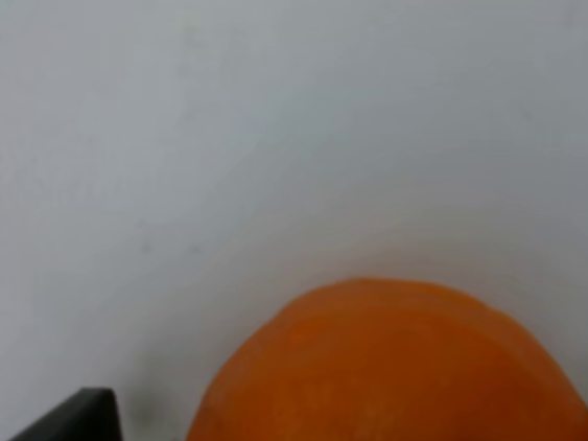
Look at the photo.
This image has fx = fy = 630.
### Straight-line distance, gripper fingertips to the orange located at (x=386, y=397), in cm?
From the fingertips, the distance to the orange located at (x=386, y=397) comes to 3.6 centimeters.

